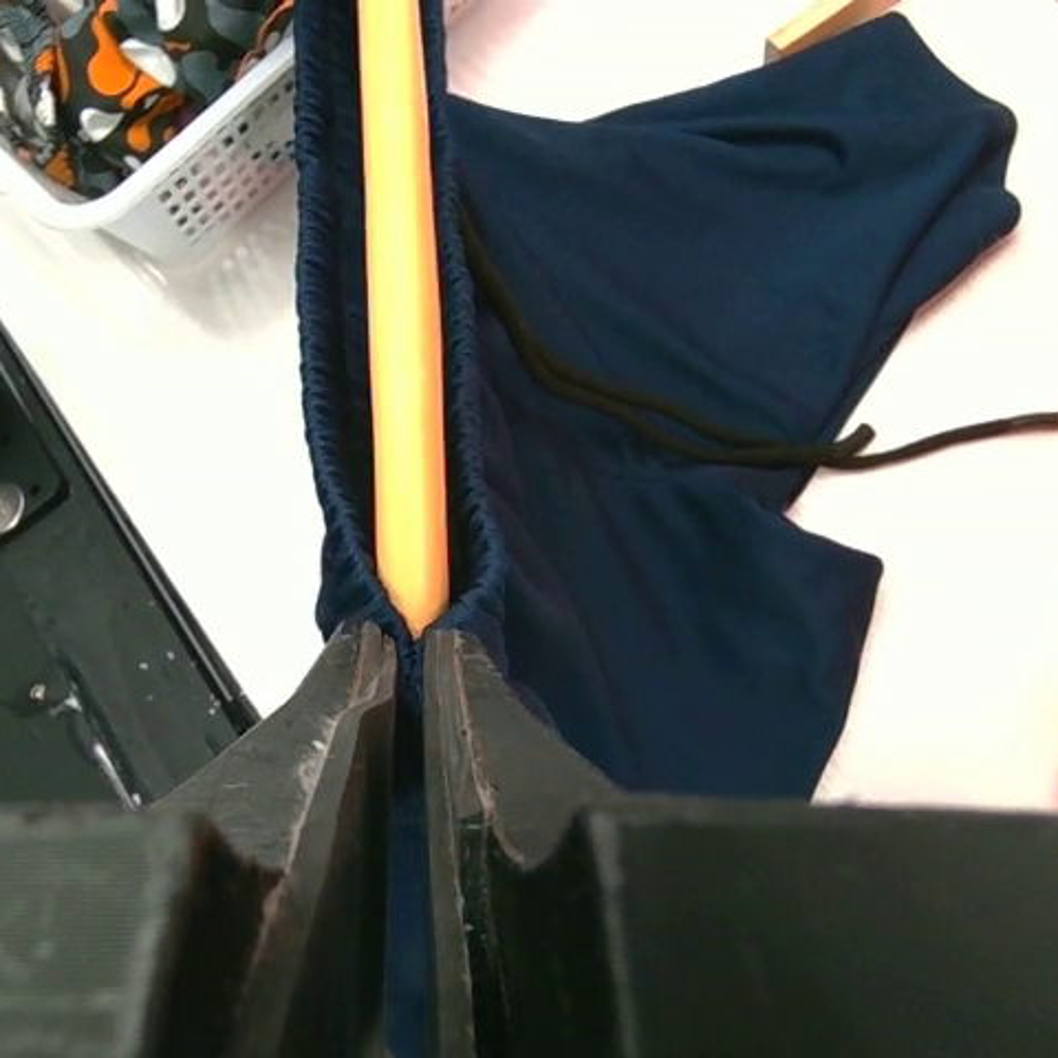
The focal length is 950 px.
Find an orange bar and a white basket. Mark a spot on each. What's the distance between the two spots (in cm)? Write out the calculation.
Orange bar: pixel (397, 170), depth ≈ 16.9 cm
White basket: pixel (217, 170), depth ≈ 47.6 cm
Difference in the image plane ≈ 15.2 cm
Depth difference = 47.6 − 16.9 = 30.7 cm
Distance = √(difference in the image plane² + depth difference²) = √(15.2² + 30.7²) = 34.3 cm
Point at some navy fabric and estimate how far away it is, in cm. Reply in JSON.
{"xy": [728, 230], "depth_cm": 46.3}
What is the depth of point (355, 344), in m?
0.189
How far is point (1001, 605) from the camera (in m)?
0.394
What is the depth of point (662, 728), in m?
0.391
